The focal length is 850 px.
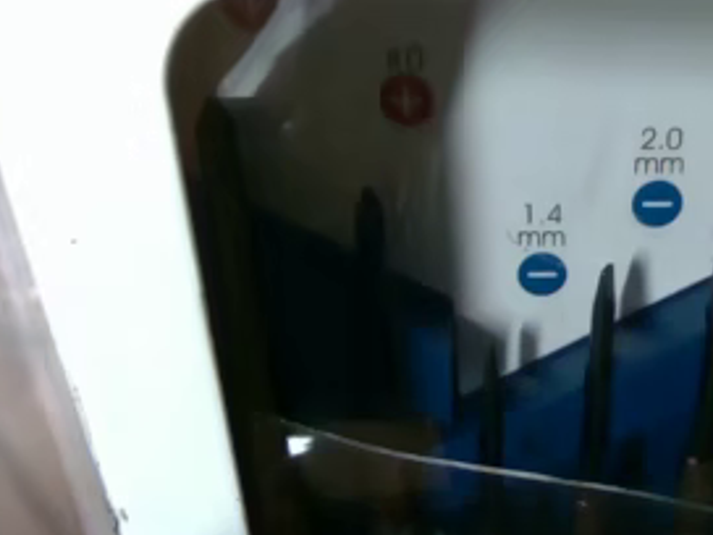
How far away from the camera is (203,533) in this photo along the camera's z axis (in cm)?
7.0

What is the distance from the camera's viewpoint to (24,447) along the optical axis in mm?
317

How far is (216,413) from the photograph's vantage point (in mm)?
65

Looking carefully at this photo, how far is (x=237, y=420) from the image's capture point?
0.07m

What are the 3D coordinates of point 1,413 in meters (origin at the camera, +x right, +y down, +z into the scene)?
(-0.117, 0.050, 0.318)

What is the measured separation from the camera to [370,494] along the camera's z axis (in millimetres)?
69

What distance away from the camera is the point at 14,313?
0.31 m

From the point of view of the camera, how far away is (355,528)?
6.9cm

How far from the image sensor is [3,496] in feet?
1.05

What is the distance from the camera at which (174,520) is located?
0.229ft

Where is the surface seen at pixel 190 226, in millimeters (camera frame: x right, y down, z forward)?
(-11, -3, 60)

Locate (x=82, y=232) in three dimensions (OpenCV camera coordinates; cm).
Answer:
(-1.8, -0.2, 6.1)
